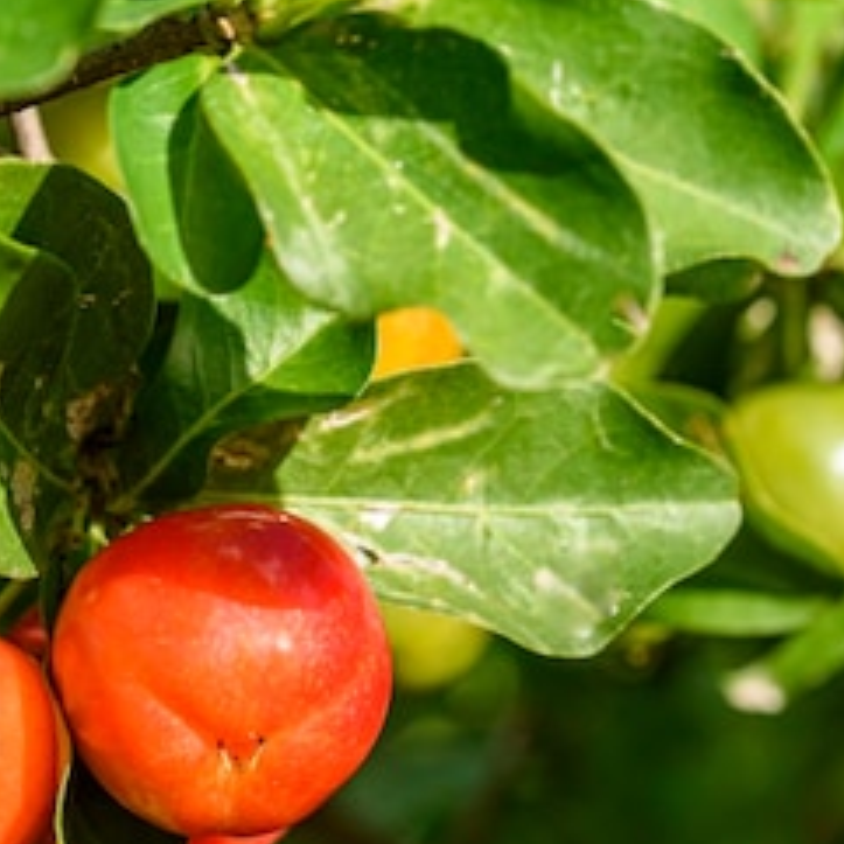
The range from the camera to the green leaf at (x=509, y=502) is 24.7 centimeters.
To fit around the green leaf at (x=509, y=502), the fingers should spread 1.5 centimeters.
